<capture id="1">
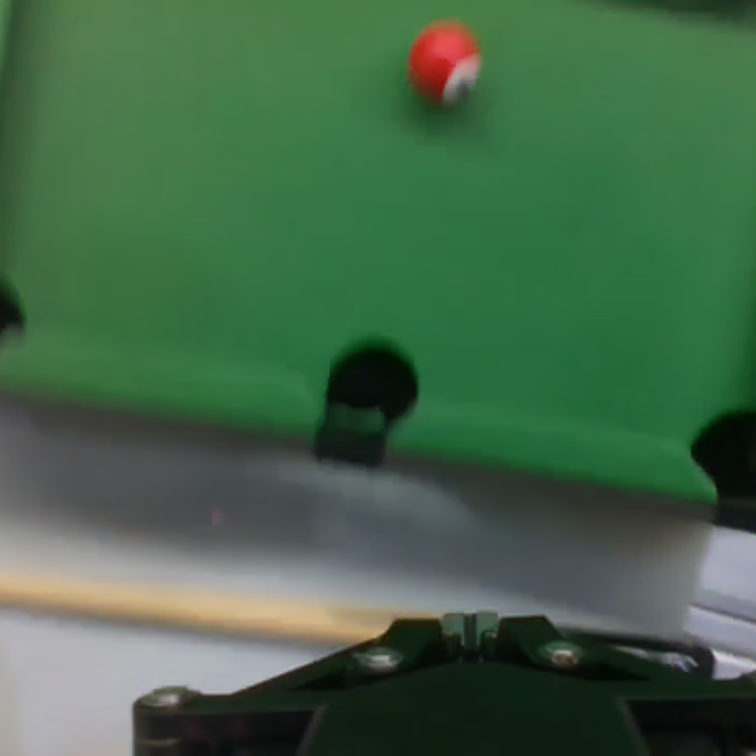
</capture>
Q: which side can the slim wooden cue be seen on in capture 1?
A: Left.
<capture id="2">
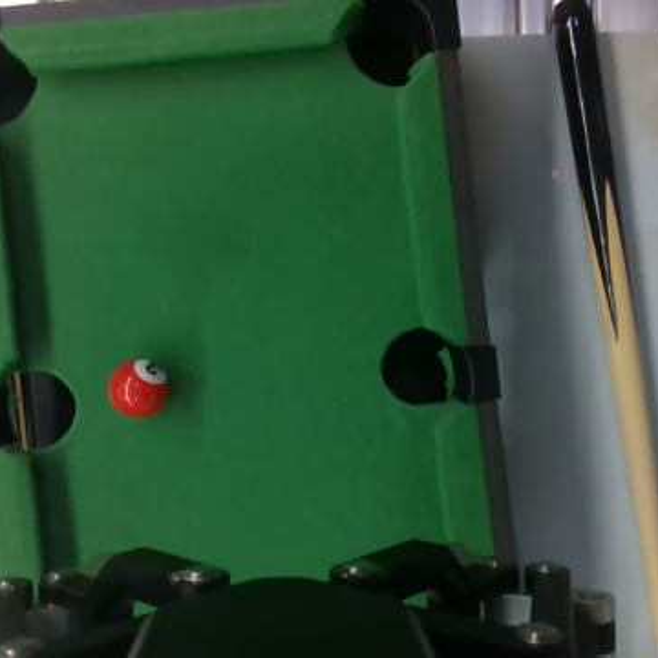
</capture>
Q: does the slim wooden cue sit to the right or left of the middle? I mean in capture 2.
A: Right.
